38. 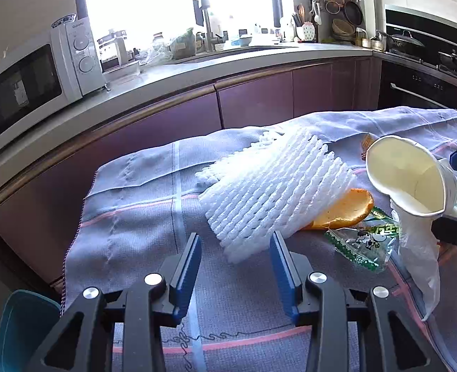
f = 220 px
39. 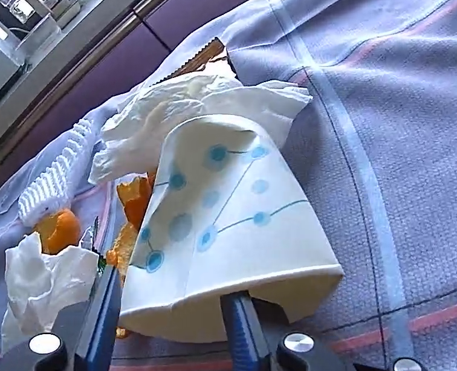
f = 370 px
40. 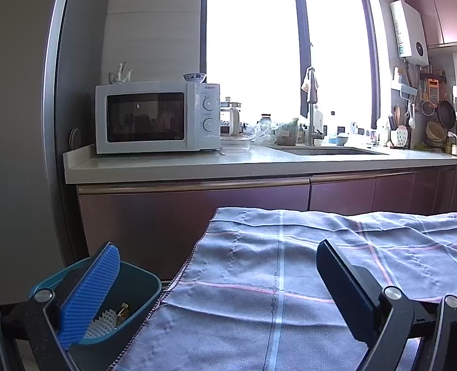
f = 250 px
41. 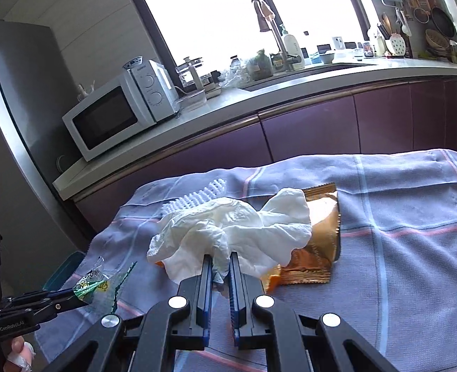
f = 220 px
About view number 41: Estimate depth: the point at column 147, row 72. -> 0.680 metres
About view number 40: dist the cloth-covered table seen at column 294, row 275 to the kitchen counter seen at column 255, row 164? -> 0.431 metres
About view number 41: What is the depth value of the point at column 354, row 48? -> 0.995 metres
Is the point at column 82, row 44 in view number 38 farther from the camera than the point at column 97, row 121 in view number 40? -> no
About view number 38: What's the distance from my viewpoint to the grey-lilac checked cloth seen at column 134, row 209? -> 0.212 metres
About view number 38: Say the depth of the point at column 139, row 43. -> 0.847 metres
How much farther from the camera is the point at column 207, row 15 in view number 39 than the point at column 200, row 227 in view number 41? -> 0.510 metres
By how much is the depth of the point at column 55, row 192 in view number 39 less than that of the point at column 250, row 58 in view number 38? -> 0.286 metres
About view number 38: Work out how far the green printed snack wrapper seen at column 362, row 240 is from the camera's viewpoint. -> 0.137 metres
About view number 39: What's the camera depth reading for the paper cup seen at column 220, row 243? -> 0.118 metres
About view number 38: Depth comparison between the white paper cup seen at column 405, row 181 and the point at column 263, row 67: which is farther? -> the point at column 263, row 67
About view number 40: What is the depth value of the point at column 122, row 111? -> 0.757 metres
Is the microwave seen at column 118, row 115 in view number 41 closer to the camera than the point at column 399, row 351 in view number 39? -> no
